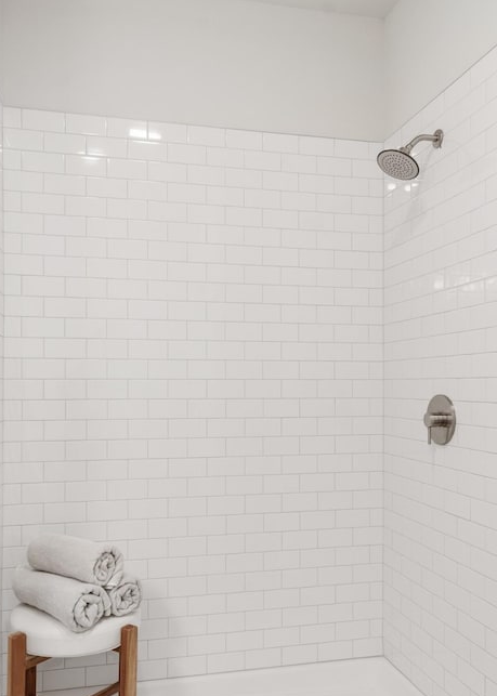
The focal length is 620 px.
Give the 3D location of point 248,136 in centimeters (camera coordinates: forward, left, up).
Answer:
(246, 0, 82)

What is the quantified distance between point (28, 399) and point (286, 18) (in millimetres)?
1776

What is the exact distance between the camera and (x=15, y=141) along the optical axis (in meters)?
2.23

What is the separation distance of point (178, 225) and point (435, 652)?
70.3 inches

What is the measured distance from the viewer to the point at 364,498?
2497 mm

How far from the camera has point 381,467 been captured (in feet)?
8.29

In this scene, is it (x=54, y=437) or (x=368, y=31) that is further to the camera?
(x=368, y=31)

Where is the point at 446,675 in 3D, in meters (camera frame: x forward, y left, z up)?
(2.01, -0.66, -1.10)

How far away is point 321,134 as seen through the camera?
2.54 metres

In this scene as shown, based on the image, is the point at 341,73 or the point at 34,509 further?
the point at 341,73

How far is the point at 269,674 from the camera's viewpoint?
2.31 meters

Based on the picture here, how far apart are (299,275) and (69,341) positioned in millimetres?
926

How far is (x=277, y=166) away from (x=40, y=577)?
1732 mm

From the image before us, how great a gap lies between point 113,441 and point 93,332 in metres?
0.41

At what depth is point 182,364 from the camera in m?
2.34

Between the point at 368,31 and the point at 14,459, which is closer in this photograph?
the point at 14,459

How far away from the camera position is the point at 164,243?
2.35 meters

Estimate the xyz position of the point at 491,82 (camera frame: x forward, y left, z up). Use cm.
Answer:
(190, -72, 78)

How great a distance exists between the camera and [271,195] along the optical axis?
247 centimetres

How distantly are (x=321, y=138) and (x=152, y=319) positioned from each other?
1005mm

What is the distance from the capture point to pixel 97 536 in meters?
2.22
